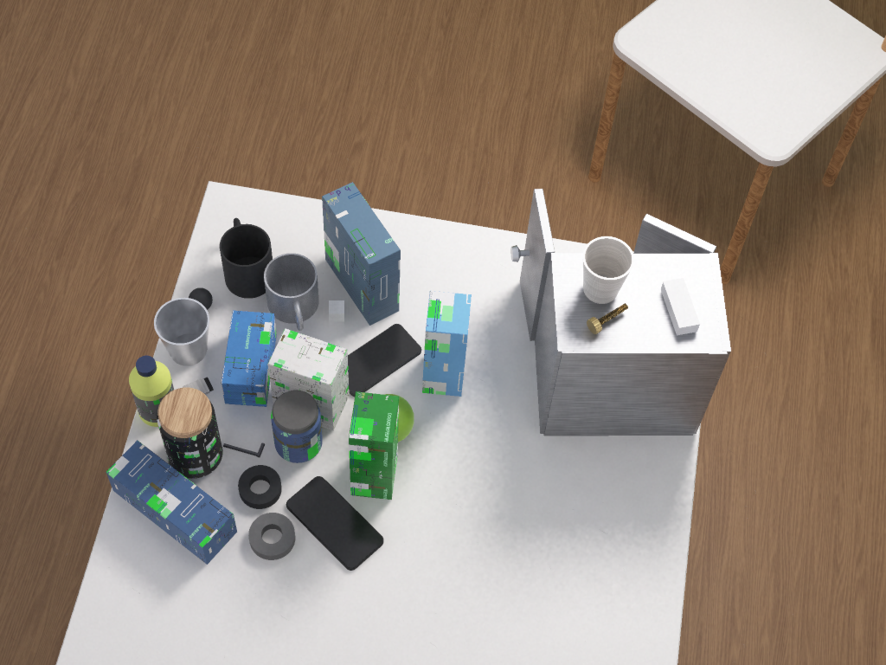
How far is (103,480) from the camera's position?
9.614ft

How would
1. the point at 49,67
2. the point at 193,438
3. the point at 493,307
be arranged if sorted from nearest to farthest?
1. the point at 193,438
2. the point at 493,307
3. the point at 49,67

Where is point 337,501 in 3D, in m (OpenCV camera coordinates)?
(-0.162, 0.261, 2.267)

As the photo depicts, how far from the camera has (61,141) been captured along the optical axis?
3.347 metres

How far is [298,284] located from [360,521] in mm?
444

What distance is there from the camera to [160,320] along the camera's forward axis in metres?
2.341

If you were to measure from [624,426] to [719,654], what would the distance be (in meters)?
0.707

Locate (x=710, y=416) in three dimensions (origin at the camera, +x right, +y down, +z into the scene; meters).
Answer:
(0.556, 0.175, 3.055)

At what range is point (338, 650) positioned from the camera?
7.078ft

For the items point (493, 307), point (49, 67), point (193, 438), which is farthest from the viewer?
point (49, 67)

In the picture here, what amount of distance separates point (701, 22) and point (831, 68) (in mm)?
276

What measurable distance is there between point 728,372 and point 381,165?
91.0 cm

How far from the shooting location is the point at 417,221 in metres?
2.545

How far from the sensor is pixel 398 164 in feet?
10.990

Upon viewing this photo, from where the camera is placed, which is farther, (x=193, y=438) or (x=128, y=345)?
(x=128, y=345)

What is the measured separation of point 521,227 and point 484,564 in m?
1.201

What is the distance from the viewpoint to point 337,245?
7.842 feet

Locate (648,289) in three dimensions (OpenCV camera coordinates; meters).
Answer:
(0.304, -0.063, 2.175)

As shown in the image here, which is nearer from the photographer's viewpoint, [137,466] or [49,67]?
[137,466]

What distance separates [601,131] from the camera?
318.9cm

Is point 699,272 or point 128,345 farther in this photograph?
point 128,345

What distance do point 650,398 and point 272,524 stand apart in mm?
605

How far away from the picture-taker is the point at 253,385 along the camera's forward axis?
7.525ft
